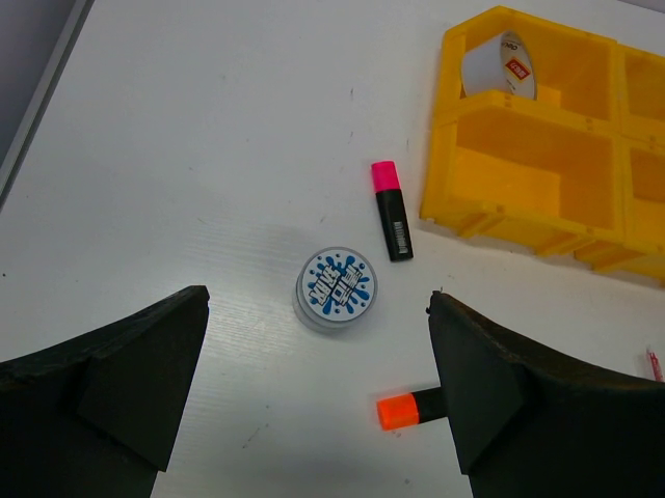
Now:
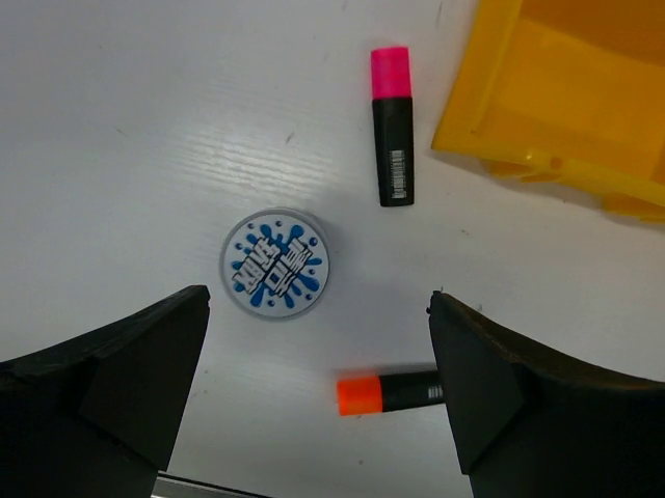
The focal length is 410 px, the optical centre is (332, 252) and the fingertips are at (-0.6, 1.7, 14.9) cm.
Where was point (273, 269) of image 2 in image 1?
[337, 286]
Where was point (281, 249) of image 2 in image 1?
[340, 272]
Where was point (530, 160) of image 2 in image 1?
[485, 209]
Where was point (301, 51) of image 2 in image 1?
[325, 167]
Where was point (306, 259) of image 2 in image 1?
[358, 278]
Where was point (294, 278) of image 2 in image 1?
[352, 292]
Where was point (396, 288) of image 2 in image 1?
[410, 321]
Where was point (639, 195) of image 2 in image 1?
[555, 224]
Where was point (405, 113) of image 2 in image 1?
[399, 199]
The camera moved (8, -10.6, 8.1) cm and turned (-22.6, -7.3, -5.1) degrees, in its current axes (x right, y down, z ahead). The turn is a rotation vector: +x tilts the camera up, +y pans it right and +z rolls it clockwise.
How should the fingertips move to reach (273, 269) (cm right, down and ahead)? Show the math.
Match in image 1: (337, 286)
Lens distortion: small
With the camera's turn undone = (337, 286) rotated by (22.6, 7.3, 5.1) degrees = (396, 122)
Shift in y = 122 - 269 = -147 px
Pixels from centre = 122 - 252 = -130 px
Depth = (focal length * move down - pixels from centre * move ahead) / shift = (410 * (-10.6) - (-130) * 8.1) / (-147) = (-4346 - (-1053)) / (-147) = -3293 / (-147) = 22.4 cm
Right of the camera = (x - centre x) * depth / focal length = (273 - 332) * 22.4 / 410 = -3.2 cm
Down from the camera = (y - centre y) * depth / focal length = (269 - 252) * 22.4 / 410 = 0.9 cm
Offset = (right, down, depth) - fingertips = (-3.2, 0.9, 22.4) - (-0.6, 1.7, 14.9) = (-2.6, -0.8, 7.5) cm
Would the fingertips close on that exact spot? no
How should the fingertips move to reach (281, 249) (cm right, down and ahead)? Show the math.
Match in image 1: (340, 272)
Lens distortion: small
With the camera's turn undone = (340, 272) rotated by (22.6, 7.3, 5.1) degrees = (401, 107)
Shift in y = 107 - 249 = -142 px
Pixels from centre = 107 - 252 = -145 px
Depth = (focal length * move down - pixels from centre * move ahead) / shift = (410 * (-10.6) - (-145) * 8.1) / (-142) = (-4346 - (-1174.5)) / (-142) = -3171.5 / (-142) = 22.3 cm
Right of the camera = (x - centre x) * depth / focal length = (281 - 332) * 22.3 / 410 = -2.8 cm
Down from the camera = (y - centre y) * depth / focal length = (249 - 252) * 22.3 / 410 = -0.2 cm
Offset = (right, down, depth) - fingertips = (-2.8, -0.2, 22.3) - (-0.6, 1.7, 14.9) = (-2.2, -1.9, 7.4) cm
Would the fingertips close on that exact spot? no
